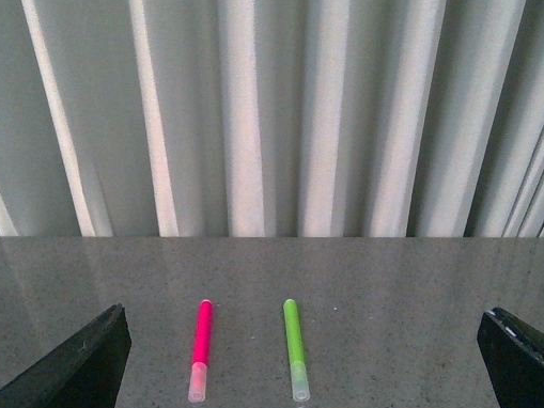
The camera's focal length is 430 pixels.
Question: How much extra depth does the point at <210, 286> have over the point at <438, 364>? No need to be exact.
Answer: Approx. 5 in

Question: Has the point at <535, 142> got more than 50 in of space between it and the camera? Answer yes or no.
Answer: No

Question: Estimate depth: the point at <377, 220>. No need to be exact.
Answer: Approx. 26 in

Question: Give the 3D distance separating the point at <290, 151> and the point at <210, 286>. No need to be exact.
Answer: Approx. 9 in

